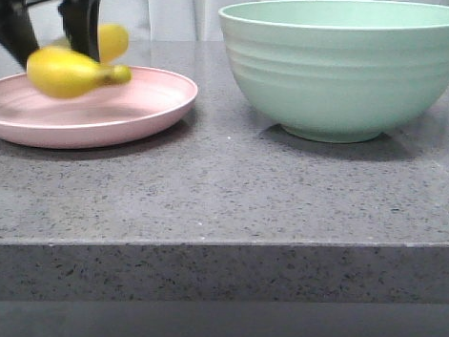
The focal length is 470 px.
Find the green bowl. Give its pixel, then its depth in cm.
(320, 71), 30.7 cm
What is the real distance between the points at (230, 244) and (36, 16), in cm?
73.7
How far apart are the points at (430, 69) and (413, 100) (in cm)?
2.4
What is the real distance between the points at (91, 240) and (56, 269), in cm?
2.7
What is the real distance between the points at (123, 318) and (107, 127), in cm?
13.2
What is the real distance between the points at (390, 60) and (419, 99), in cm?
4.7
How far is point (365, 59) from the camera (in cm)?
29.9
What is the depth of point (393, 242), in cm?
25.0
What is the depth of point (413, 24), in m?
0.43
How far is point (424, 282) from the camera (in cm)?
25.8
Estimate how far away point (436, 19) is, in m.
0.41
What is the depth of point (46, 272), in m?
0.26
